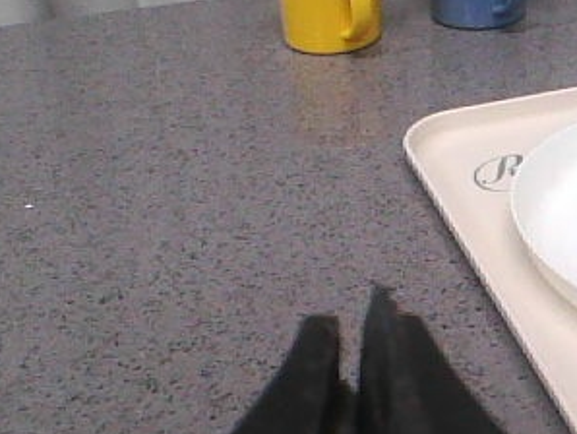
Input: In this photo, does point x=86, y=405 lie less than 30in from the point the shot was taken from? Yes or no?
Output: yes
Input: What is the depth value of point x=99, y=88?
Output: 61.9cm
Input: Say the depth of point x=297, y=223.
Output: 45.1cm
